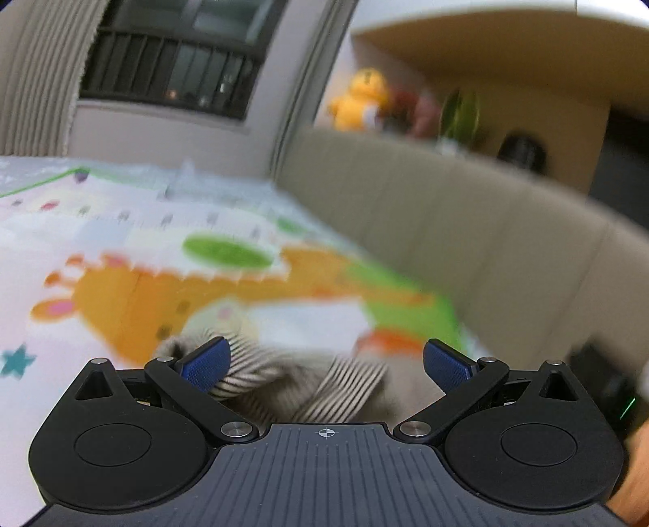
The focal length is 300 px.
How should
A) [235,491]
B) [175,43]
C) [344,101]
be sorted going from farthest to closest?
[175,43] > [344,101] > [235,491]

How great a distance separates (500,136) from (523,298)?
2.957 feet

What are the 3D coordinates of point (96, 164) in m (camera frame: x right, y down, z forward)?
(-0.834, -0.373, 0.820)

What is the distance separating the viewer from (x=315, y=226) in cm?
92.4

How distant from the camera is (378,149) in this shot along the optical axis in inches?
32.42

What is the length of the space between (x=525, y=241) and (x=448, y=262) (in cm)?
17.7

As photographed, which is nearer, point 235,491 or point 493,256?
point 235,491

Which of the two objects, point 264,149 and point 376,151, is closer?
point 376,151

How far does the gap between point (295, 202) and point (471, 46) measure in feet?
3.18

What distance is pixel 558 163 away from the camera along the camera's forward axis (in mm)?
798

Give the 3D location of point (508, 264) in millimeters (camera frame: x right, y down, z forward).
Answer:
(333, -6, 483)

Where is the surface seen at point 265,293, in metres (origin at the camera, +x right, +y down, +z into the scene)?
(-0.087, 0.037, 0.430)

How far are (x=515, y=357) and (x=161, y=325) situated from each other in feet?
1.78

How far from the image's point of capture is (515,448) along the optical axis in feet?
0.15

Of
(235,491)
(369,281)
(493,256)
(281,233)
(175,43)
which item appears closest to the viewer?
(235,491)

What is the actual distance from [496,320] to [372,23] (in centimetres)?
132.5

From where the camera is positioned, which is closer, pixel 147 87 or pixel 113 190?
pixel 113 190

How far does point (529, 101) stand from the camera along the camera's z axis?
878 millimetres

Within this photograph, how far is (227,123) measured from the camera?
6.078 feet

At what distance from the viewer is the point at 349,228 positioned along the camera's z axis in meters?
0.88

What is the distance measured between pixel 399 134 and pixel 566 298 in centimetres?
83.9

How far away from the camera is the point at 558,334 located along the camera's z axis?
38.2 cm

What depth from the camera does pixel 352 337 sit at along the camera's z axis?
1.331ft
